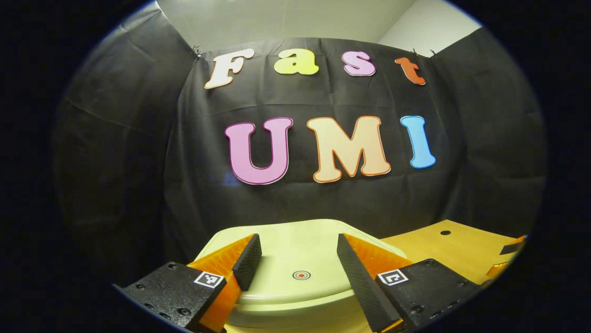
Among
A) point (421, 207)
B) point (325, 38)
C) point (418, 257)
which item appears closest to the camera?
point (418, 257)

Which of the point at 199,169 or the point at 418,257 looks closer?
the point at 418,257

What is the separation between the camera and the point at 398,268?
0.065 meters

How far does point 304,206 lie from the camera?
65.4cm

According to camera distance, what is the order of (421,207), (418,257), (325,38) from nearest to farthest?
(418,257) → (421,207) → (325,38)

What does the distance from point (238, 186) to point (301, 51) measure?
0.858m

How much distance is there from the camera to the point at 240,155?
0.671 m

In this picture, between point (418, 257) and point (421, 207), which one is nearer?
point (418, 257)

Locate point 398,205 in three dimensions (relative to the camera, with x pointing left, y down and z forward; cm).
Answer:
(-46.3, 19.9, 63.9)

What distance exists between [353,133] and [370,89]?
299mm

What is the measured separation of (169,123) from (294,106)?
0.666 metres

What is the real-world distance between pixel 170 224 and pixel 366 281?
98.2cm

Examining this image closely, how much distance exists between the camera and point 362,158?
651 mm

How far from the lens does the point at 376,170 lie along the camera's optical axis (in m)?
0.643

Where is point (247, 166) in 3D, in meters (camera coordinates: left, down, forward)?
(0.197, 0.002, 0.666)

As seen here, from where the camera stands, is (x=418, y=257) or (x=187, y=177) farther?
(x=187, y=177)

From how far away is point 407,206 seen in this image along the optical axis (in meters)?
0.637

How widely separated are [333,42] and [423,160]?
0.916m

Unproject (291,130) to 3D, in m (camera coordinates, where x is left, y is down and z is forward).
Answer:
(0.015, -0.167, 0.672)

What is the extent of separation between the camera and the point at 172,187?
2.243 ft

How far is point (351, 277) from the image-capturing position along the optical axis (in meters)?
0.091

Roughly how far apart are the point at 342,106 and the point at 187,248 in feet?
3.694

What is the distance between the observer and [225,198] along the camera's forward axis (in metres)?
0.671
